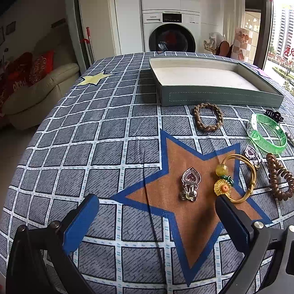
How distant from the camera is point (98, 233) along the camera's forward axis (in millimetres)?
102

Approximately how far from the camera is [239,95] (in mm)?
191

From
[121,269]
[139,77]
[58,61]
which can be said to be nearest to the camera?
[121,269]

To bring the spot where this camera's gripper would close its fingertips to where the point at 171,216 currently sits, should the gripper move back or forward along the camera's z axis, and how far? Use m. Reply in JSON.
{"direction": "back", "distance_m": 0.021}

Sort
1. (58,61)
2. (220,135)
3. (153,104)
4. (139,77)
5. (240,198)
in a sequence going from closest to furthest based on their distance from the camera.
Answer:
(240,198) → (220,135) → (153,104) → (139,77) → (58,61)

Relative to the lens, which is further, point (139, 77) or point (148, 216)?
point (139, 77)

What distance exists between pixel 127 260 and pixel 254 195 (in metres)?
0.136

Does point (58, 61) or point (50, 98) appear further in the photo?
point (58, 61)

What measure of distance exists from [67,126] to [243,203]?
26.6 cm

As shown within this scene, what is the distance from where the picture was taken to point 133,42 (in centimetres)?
118.5

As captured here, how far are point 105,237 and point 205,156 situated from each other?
0.131m

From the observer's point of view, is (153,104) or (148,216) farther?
(153,104)

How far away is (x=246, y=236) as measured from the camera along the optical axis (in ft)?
0.164

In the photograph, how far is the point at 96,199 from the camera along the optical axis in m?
0.103

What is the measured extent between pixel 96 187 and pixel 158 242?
8.0 centimetres

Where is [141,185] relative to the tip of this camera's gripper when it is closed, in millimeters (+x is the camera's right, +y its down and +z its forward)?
(-14, -5, 3)

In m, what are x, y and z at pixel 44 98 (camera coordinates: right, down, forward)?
(-0.840, -0.405, 0.858)

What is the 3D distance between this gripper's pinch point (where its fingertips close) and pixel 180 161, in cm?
4.1

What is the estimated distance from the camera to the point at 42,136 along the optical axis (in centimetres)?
20.4

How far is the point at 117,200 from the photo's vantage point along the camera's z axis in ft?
0.402

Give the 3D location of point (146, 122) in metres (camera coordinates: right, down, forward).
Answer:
(0.000, -0.032, 0.185)

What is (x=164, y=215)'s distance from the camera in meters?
0.108

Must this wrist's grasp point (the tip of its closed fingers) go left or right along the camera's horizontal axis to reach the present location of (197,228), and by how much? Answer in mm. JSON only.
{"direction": "right", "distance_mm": 33}

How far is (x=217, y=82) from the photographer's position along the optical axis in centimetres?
26.3

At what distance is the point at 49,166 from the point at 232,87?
376 mm

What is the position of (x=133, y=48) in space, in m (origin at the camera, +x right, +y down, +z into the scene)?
(-0.173, -1.079, 1.243)

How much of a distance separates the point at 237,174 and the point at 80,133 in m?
0.212
